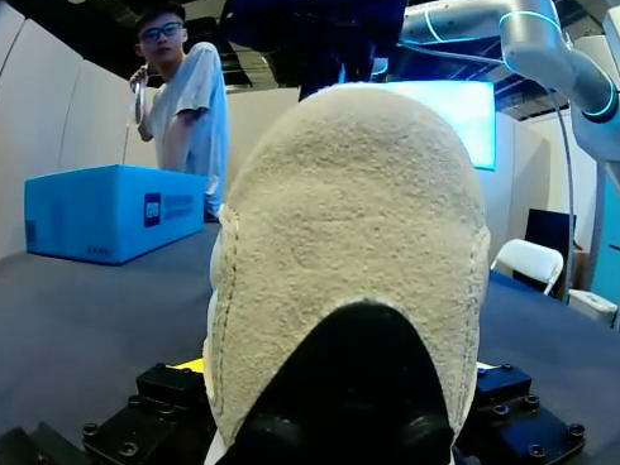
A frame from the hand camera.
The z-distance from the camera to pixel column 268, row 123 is 2300 millimeters.
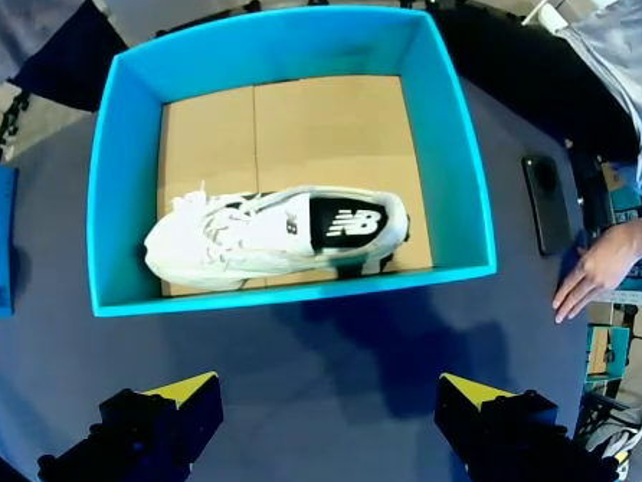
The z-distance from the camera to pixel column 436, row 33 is 259 millimeters.
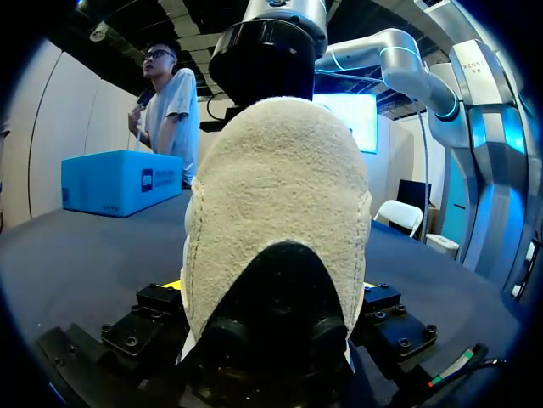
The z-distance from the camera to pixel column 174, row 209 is 400 millimeters.
